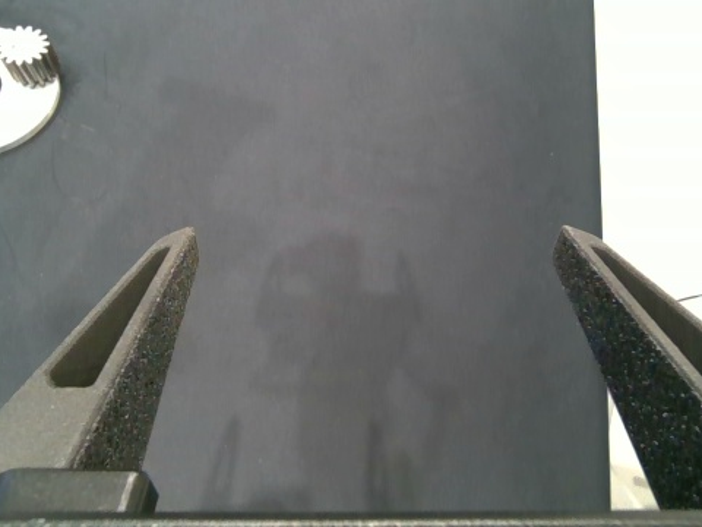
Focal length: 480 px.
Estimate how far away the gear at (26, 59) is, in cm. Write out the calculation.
Real size ~ 4.1 cm
Opposite edges: (9, 71), (49, 44)
Size in the image = sqrt((49 - 9)**2 + (71 - 44)**2) = 48 px
Depth = focal length * real size / size in the image = 480 * 4.1 / 48 = 41.0 cm
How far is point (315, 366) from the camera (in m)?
0.355
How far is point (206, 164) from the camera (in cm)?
41.1
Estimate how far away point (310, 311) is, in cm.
37.2
